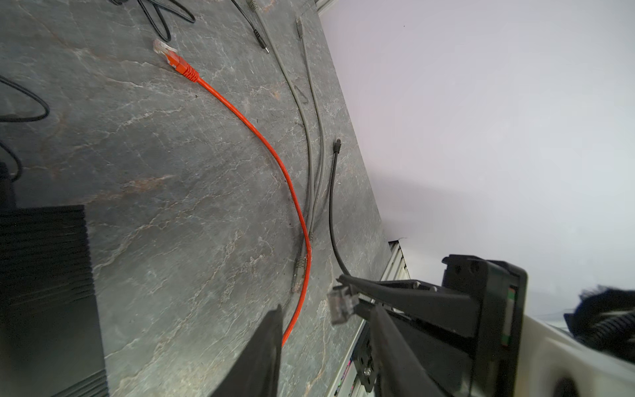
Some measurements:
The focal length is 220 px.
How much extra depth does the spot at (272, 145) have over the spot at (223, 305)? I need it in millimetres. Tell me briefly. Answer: The gap is 113 mm.
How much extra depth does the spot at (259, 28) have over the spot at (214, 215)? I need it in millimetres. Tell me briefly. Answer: The gap is 140 mm.
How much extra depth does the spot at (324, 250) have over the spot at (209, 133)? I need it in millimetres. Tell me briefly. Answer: The gap is 127 mm.
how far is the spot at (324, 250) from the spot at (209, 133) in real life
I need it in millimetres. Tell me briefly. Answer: It's about 235 mm.
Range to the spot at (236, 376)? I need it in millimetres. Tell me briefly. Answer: Roughly 61 mm from the viewpoint.
